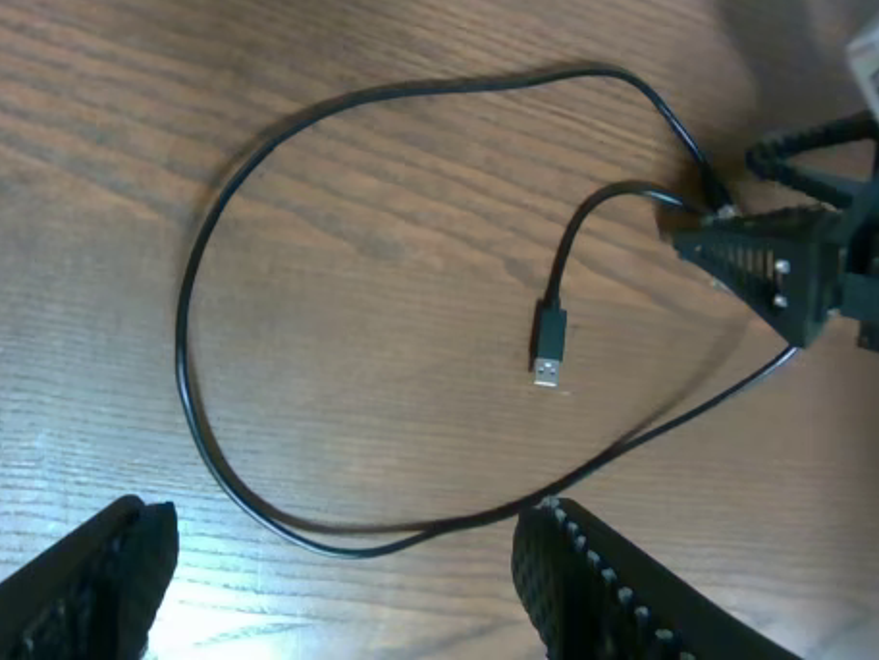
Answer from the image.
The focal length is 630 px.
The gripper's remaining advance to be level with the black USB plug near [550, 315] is twenty-two centimetres.
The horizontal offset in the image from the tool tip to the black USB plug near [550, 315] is ten centimetres to the right.
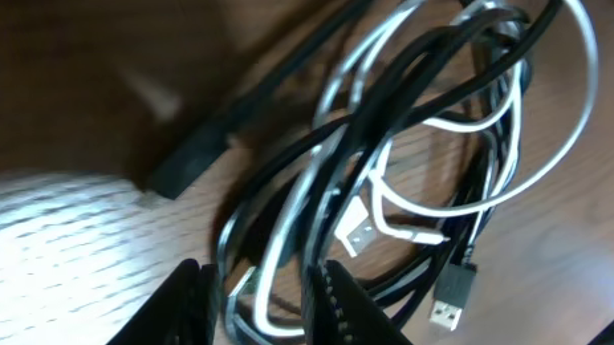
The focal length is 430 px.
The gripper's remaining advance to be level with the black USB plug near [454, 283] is seven centimetres.
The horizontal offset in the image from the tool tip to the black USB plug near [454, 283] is nine centimetres to the right.
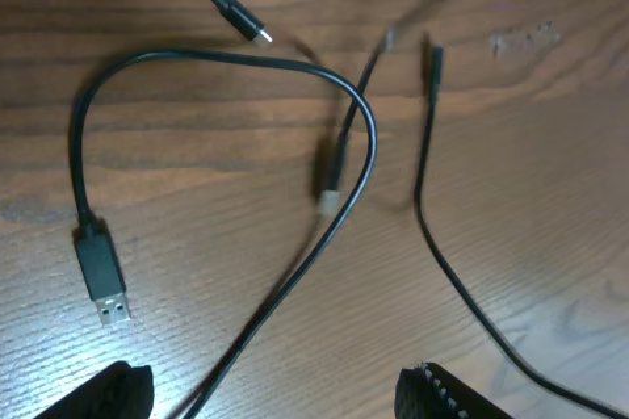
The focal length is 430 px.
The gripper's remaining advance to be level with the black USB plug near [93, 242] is nine centimetres.
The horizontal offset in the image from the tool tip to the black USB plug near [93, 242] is eight centimetres to the left.
